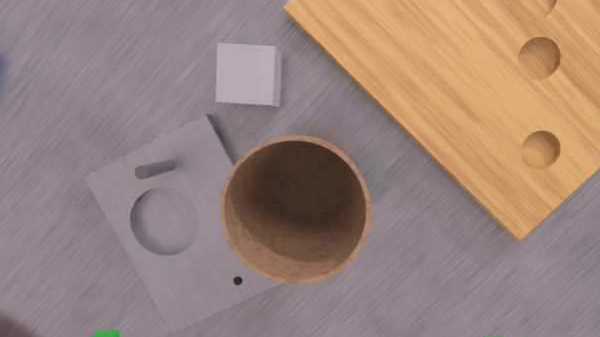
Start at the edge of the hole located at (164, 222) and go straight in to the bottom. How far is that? roughly 8 millimeters
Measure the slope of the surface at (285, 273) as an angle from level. roughly 89 degrees
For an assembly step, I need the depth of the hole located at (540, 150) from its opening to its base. roughly 7 millimeters
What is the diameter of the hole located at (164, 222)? roughly 43 millimeters
